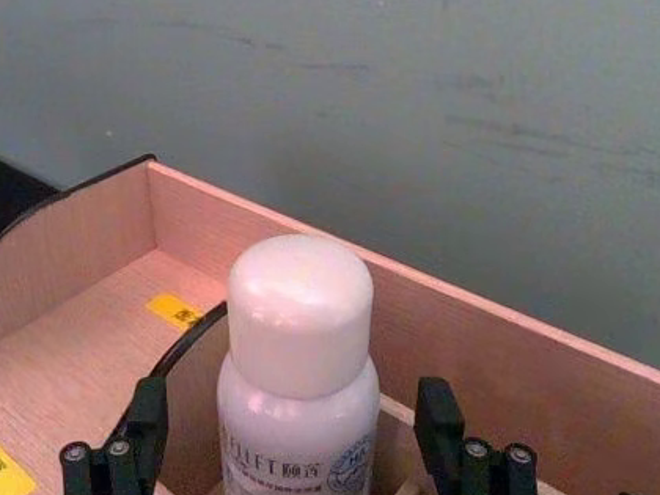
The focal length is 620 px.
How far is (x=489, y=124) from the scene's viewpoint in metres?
0.30

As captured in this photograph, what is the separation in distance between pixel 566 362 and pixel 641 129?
0.363 feet

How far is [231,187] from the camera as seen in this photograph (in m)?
0.43

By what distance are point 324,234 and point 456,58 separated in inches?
4.25

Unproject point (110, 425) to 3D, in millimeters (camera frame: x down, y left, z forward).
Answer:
(70, 87, 241)

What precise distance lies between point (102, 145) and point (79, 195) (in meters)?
0.23

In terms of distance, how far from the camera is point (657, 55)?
0.816 ft

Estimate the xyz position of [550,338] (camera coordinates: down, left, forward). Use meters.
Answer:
(0.030, -0.073, 0.217)

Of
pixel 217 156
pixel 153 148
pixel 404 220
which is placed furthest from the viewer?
pixel 153 148

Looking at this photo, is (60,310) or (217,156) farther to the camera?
(217,156)

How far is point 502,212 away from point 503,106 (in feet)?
0.18

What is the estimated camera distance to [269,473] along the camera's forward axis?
6.32 inches

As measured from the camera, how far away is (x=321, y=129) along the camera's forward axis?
0.36 metres

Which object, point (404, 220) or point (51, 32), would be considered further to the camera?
point (51, 32)

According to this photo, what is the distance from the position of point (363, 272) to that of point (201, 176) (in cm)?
30.7

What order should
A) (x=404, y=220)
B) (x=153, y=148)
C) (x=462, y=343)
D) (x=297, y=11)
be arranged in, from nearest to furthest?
(x=462, y=343)
(x=297, y=11)
(x=404, y=220)
(x=153, y=148)

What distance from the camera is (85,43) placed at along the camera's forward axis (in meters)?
0.44

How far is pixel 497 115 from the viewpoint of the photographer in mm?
296

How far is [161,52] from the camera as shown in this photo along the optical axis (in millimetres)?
403

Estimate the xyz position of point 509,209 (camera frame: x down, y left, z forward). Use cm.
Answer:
(-1.9, -8.8, 31.7)

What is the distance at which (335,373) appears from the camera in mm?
149

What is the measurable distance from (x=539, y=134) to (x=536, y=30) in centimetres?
4.7

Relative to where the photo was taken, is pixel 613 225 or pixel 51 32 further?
pixel 51 32
